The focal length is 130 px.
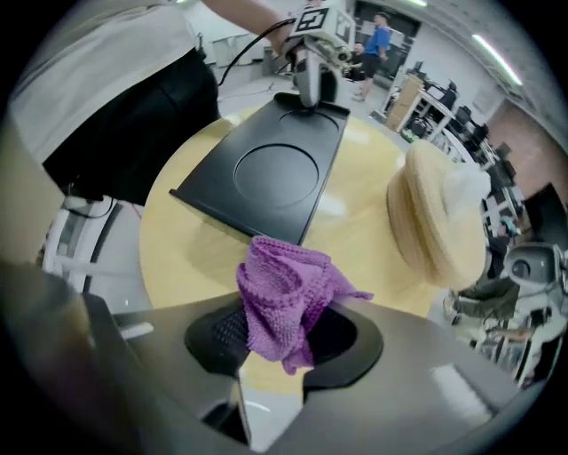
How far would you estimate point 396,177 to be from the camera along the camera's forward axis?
198 mm

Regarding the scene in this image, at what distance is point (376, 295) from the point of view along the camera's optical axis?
0.162 meters

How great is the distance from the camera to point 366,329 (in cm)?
6.2

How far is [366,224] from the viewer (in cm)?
20.5

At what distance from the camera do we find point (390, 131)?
1.517 m

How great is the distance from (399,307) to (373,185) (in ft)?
0.737

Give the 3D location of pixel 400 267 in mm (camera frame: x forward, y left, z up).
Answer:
(172, -186, -72)

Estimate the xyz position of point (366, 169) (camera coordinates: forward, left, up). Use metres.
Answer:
(0.252, -0.175, 0.118)

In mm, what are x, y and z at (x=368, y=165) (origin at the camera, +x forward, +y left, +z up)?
(255, -183, 129)

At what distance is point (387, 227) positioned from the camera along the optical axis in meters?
0.200

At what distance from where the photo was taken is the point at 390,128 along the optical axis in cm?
151.0

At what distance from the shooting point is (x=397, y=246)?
0.185 m

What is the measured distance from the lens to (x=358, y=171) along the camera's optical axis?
0.249 meters

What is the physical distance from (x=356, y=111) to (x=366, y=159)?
2348mm
